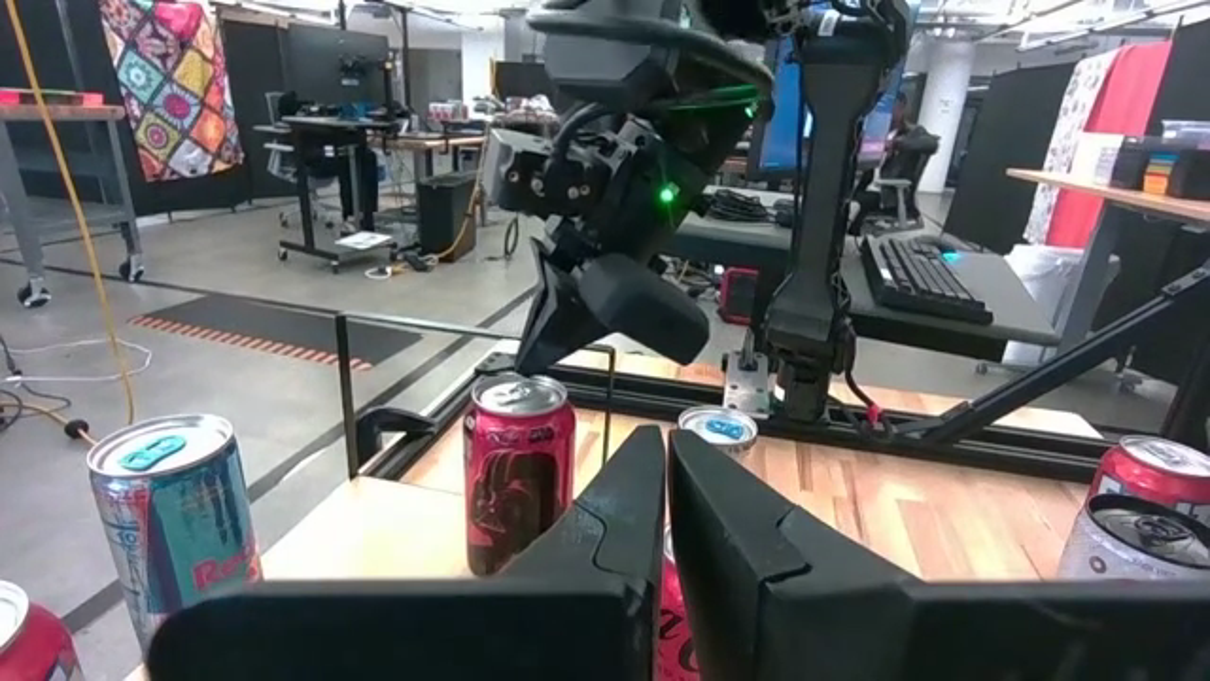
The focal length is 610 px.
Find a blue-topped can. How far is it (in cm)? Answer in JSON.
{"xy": [725, 426], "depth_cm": 40.7}
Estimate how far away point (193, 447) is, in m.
0.26
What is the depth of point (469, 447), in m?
0.35
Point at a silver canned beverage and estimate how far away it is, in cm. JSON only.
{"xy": [165, 471], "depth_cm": 24.8}
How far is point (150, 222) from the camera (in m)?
4.88
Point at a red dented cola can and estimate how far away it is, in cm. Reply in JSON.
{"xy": [1154, 470], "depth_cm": 41.4}
